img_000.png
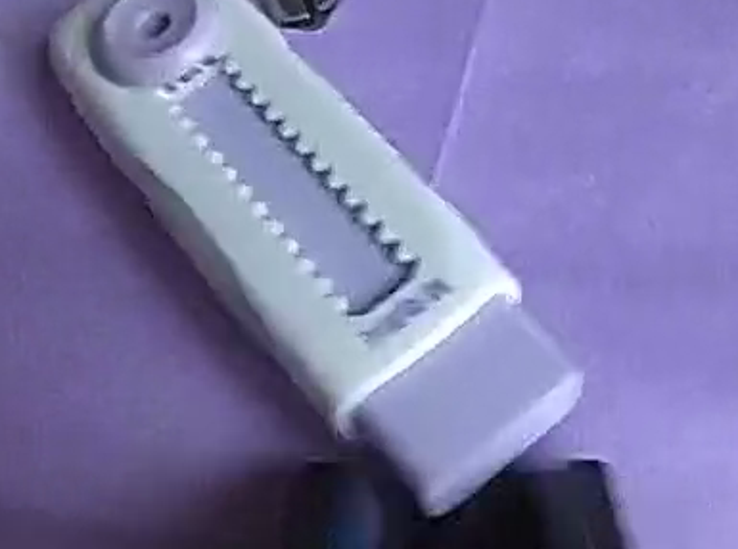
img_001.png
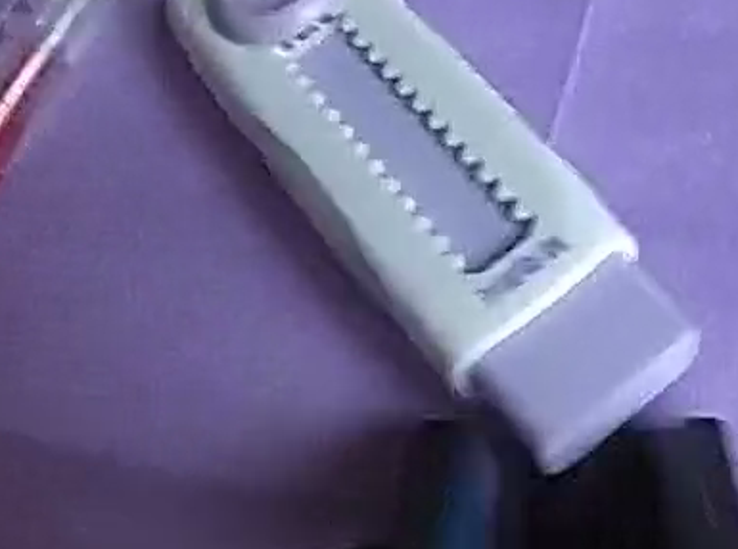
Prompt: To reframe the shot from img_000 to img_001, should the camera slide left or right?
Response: left

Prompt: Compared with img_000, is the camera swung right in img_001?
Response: no

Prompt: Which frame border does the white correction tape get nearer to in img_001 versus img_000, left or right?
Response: right

